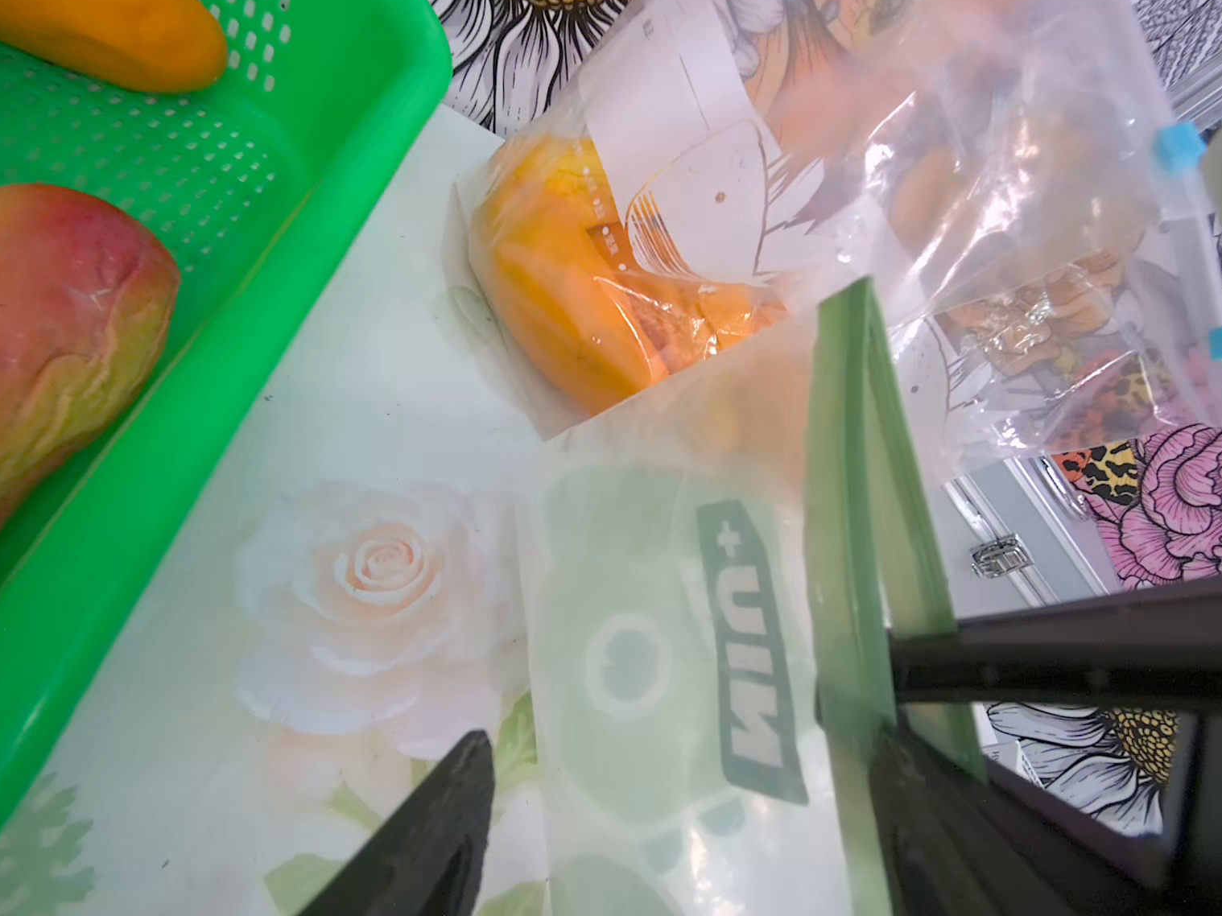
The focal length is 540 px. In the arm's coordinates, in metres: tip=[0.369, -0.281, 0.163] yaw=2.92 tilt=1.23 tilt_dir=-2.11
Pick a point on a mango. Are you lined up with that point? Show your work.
Mango: at (54, 278)
Spot straight below the gripper: (389, 825)
Gap right in the picture ≈ -0.141 m
Gap up in the picture ≈ 0.110 m
Picture right, in the arm's axes = (cos(yaw), sin(yaw)) = (cos(2.92), sin(2.92)) = (-0.976, 0.220)
Picture up, in the arm's axes = (-sin(yaw), cos(yaw)) = (-0.220, -0.976)
Move = gap right × picture right + gap up × picture up = -0.141 × (-0.976, 0.220) + 0.110 × (-0.220, -0.976) = (0.113, -0.138) m
Goal = tip + move = (0.369, -0.281) + (0.113, -0.138) = (0.482, -0.419) m
Distance to move = √(0.113² + (-0.138)²) = 0.178 m
Lined up (within 0.02 m)? 0.178 ≥ 0.02, so no
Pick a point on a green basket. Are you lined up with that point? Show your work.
Green basket: at (252, 167)
Spot straight below the gripper: (389, 825)
Gap right in the picture ≈ -0.140 m
Gap up in the picture ≈ 0.242 m
Picture right, in the arm's axes = (cos(yaw), sin(yaw)) = (cos(2.92), sin(2.92)) = (-0.976, 0.220)
Picture up, in the arm's axes = (-sin(yaw), cos(yaw)) = (-0.220, -0.976)
Move = gap right × picture right + gap up × picture up = -0.140 × (-0.976, 0.220) + 0.242 × (-0.220, -0.976) = (0.083, -0.267) m
Goal = tip + move = (0.369, -0.281) + (0.083, -0.267) = (0.452, -0.548) m
Distance to move = √(0.083² + (-0.267)²) = 0.280 m
Lined up (within 0.02 m)? 0.280 ≥ 0.02, so no
